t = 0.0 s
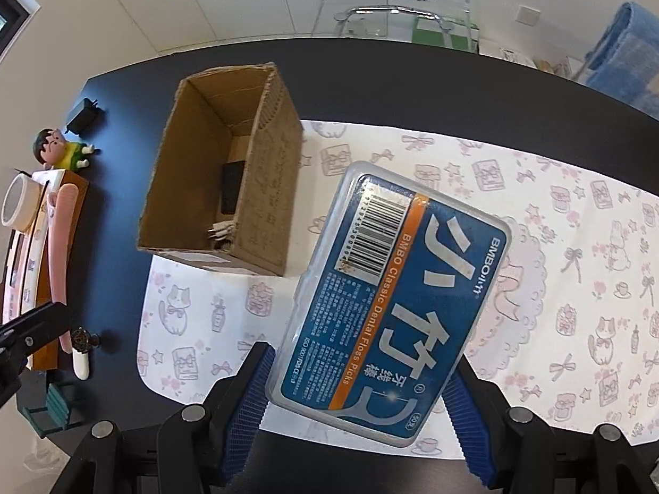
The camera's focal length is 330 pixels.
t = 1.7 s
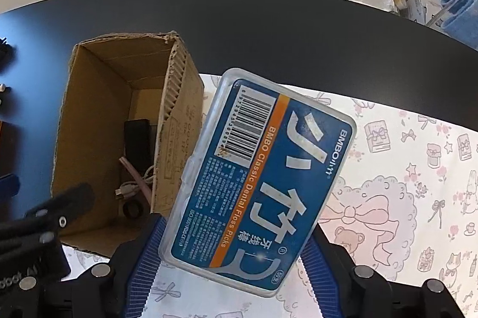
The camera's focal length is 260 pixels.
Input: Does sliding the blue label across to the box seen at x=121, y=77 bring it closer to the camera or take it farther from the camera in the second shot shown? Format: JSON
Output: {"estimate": "farther"}
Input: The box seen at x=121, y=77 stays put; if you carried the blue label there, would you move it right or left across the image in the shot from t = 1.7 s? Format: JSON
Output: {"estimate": "left"}
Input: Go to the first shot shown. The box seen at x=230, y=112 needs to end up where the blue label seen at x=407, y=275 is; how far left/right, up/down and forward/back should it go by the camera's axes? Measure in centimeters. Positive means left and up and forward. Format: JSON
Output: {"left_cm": -16.5, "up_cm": -18.9, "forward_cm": -25.4}
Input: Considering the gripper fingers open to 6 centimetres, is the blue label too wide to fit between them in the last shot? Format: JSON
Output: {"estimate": false}
